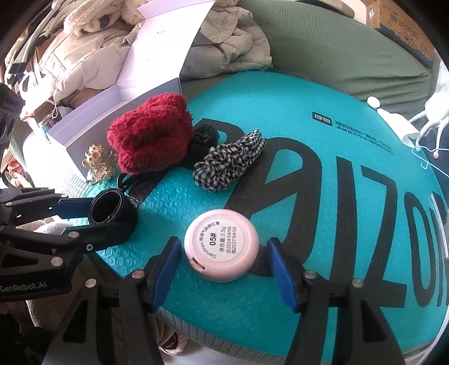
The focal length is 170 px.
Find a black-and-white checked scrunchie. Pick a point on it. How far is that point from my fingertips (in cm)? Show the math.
Where the fingertips would meet: at (224, 241), depth ≈ 12.9 cm
Black-and-white checked scrunchie: at (225, 162), depth ≈ 14.3 cm
Forward = object depth - fingertip depth = 14.3 - 12.9 = 1.4 cm
Right of the fingertips ≈ 0.1 cm
Down from the fingertips ≈ -6.3 cm
Distance = √(forward² + right² + down²) = √(1.4² + 0.1² + (-6.3)²) = 6.5 cm
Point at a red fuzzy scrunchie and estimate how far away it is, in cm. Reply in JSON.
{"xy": [150, 137], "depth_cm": 9.9}
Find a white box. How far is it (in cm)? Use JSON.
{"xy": [155, 60], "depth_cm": 25.7}
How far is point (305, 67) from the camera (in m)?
0.432
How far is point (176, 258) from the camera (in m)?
0.100
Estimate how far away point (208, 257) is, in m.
0.099
